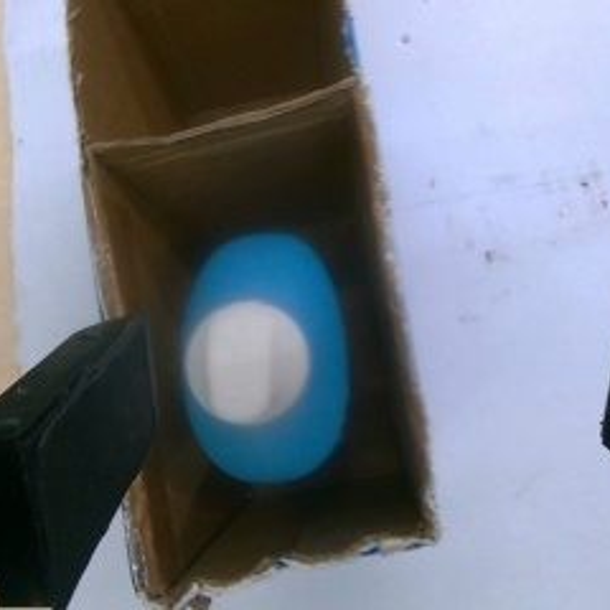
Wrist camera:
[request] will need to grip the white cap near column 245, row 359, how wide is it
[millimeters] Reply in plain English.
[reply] The span of the white cap near column 245, row 359 from edge to edge is 32 mm.
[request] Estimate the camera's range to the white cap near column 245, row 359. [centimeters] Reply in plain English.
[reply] The white cap near column 245, row 359 appears at a camera distance of 13.9 cm.
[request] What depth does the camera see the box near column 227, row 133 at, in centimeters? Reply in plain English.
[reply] Relative to the camera, the box near column 227, row 133 sits at a depth of 19.2 cm.
